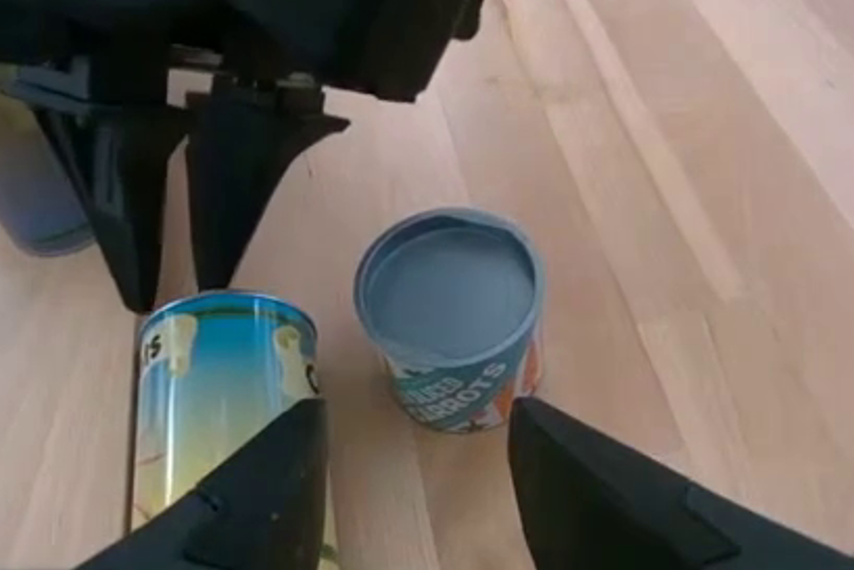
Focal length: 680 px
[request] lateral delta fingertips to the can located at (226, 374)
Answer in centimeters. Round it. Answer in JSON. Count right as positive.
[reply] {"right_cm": -6}
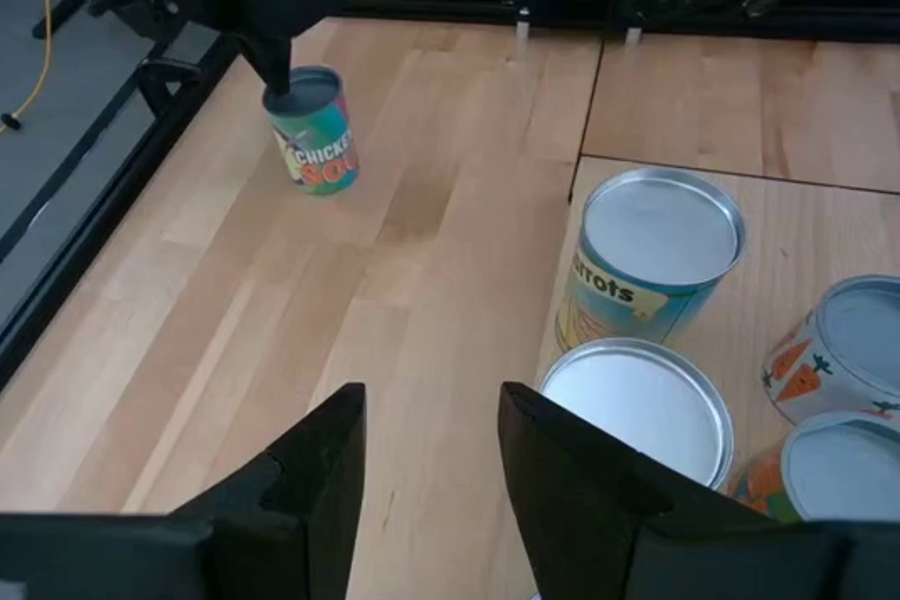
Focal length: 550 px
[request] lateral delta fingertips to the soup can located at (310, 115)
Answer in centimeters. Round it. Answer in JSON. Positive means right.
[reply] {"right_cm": -6}
